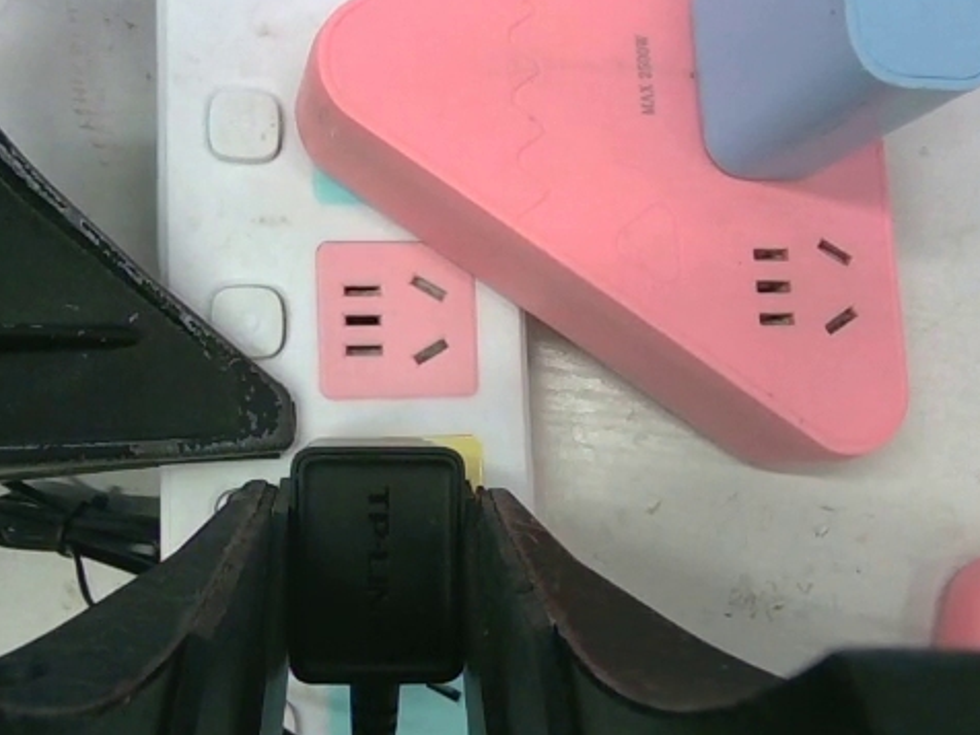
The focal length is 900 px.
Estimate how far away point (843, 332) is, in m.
0.176
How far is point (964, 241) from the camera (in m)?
0.201
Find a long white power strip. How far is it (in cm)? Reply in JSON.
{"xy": [390, 340], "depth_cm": 19.2}
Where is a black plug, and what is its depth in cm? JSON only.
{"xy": [377, 495], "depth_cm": 13.3}
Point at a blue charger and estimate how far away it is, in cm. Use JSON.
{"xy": [845, 13], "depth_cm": 13.4}
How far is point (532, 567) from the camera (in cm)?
10.3
